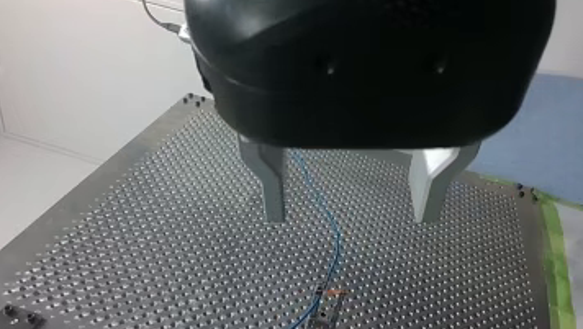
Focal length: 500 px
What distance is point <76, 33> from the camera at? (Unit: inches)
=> 68.6 in.
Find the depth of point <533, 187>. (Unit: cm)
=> Maybe 107.4 cm.
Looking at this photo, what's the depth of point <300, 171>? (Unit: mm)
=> The camera is 990 mm from point <300, 171>.
